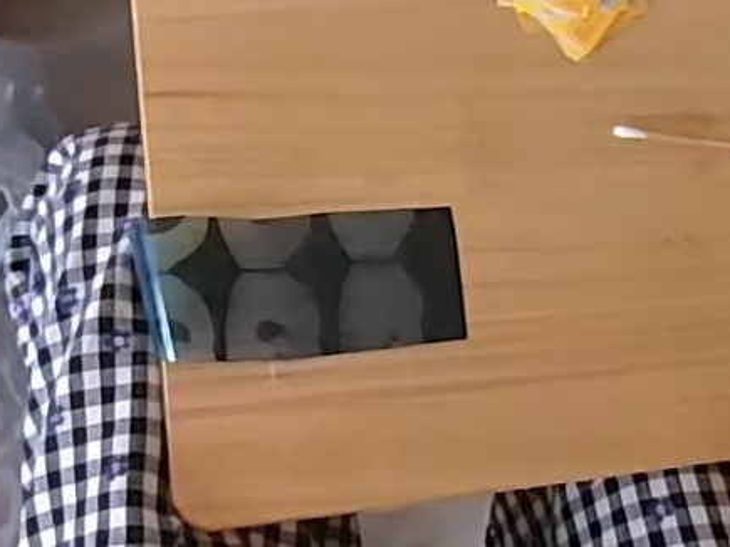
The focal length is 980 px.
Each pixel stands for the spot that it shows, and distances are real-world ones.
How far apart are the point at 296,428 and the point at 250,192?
10.3cm

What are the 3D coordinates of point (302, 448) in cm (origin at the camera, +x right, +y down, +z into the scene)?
(-2.6, 7.3, 41.3)

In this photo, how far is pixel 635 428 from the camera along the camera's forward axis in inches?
16.79

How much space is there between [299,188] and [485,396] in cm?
12.2

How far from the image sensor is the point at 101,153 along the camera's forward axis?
47.4cm

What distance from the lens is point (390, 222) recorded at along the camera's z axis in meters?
0.431

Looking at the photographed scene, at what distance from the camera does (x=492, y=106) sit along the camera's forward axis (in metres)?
0.447

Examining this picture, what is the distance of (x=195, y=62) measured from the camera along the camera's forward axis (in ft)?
1.432

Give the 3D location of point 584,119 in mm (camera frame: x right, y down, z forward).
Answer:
(101, -71, 450)

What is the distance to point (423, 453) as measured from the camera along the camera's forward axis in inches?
16.61

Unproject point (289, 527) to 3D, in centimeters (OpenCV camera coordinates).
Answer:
(-3.2, 10.9, 42.3)

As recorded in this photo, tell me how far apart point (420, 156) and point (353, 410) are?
0.382 ft

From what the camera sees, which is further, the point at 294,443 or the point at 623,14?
the point at 623,14

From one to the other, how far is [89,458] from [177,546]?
0.051 m

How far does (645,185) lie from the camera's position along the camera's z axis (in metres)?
0.446

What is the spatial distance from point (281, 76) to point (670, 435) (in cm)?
23.5

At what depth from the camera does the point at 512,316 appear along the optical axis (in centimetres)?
42.9

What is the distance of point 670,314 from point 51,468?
10.81 inches

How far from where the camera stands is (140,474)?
394 mm
